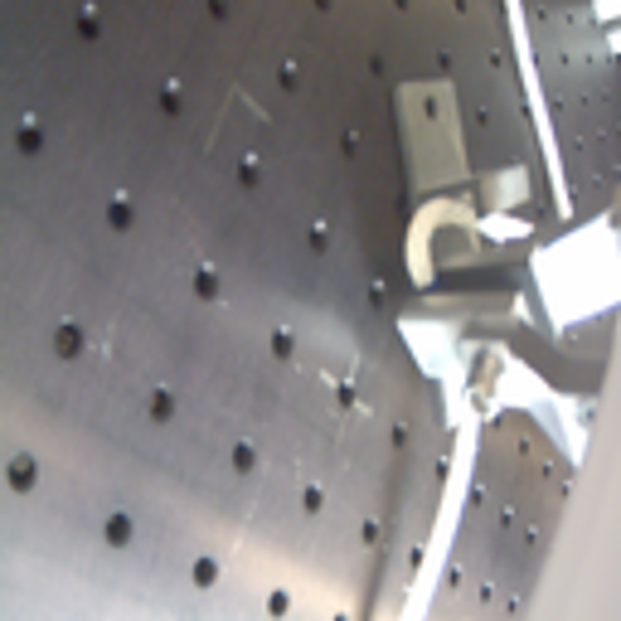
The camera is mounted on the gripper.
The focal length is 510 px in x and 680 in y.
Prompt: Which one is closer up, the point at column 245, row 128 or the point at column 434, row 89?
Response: the point at column 245, row 128

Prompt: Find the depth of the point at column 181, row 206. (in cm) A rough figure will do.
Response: about 12 cm

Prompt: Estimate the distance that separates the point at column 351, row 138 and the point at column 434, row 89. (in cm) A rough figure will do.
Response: about 4 cm

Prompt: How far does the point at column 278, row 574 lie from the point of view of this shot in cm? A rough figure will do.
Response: about 13 cm

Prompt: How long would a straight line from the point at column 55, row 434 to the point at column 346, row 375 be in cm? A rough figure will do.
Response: about 8 cm

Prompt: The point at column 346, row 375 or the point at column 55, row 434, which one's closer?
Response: the point at column 55, row 434

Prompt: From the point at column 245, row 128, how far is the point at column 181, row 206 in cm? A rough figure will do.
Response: about 2 cm

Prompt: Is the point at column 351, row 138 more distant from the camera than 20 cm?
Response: no

